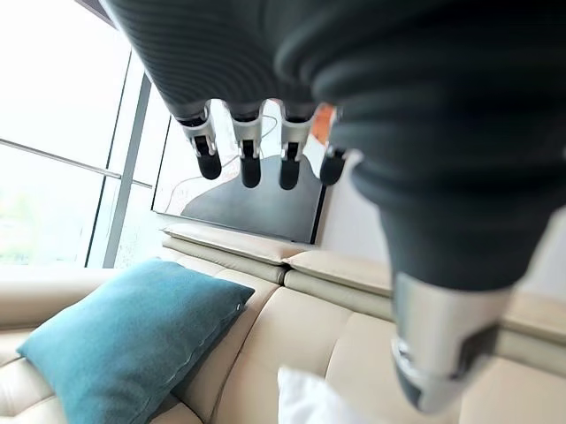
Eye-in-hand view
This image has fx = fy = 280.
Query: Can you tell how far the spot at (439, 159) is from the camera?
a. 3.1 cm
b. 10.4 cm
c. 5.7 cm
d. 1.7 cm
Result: c.
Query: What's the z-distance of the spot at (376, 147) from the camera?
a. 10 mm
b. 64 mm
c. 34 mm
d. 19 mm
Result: b.
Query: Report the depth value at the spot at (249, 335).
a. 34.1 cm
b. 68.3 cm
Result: b.
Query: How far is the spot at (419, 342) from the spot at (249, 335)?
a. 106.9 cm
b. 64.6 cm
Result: b.
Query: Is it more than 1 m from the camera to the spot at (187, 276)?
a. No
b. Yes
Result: a.
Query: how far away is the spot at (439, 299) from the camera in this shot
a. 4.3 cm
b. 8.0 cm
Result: b.
